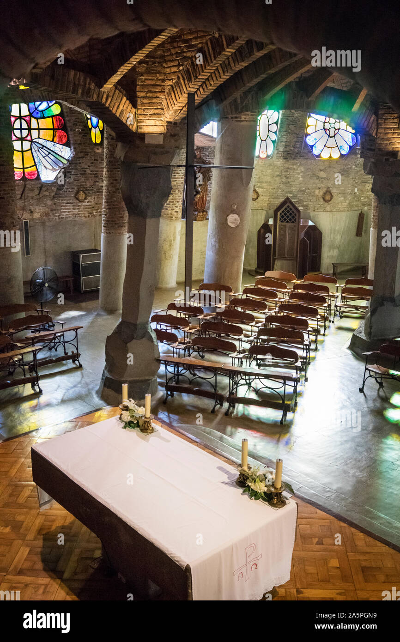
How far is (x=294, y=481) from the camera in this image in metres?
7.37

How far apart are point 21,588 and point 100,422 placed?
1802 millimetres

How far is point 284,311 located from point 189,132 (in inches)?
231

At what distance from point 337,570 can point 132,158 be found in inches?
256

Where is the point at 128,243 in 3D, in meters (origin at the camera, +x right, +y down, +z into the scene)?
(-1.18, -1.28, 9.62)

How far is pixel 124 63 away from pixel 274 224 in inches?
455

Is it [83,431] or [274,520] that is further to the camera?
[83,431]

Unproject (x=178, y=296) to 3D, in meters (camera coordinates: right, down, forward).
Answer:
(-0.61, -0.71, 17.09)

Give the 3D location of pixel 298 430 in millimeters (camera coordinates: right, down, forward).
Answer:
(1512, 1682, 8961)

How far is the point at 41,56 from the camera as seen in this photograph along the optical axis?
3799 mm

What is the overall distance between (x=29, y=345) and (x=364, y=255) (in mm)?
14425

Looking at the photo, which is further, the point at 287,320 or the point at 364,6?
the point at 287,320

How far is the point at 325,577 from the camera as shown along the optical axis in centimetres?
545

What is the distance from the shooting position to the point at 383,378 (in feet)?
36.9

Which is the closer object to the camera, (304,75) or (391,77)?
(391,77)

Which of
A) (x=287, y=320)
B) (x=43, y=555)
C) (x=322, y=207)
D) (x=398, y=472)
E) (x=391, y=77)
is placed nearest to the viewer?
(x=391, y=77)

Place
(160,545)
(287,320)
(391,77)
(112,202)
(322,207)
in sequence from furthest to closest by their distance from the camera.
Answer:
(322,207), (112,202), (287,320), (160,545), (391,77)

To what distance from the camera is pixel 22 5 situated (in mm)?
3504

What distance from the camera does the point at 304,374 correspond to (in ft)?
37.1

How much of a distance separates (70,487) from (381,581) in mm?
3006

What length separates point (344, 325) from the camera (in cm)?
1489

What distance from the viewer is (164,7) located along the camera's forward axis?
3744 millimetres

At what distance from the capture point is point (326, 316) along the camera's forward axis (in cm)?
1373
